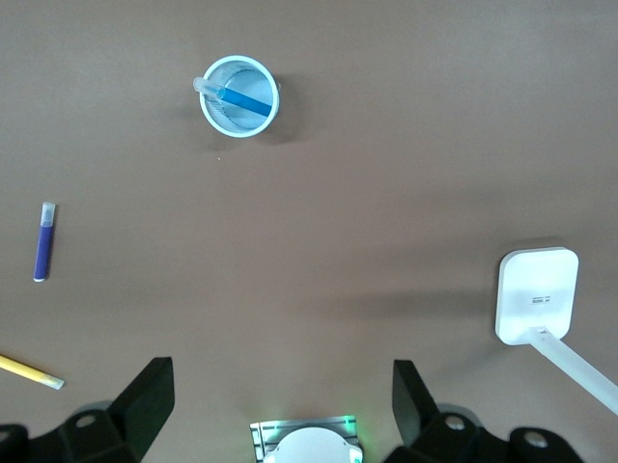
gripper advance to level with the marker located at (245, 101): 0.33 m
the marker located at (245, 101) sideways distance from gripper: 0.07 m to the left
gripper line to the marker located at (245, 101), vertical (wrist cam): 0.19 m up
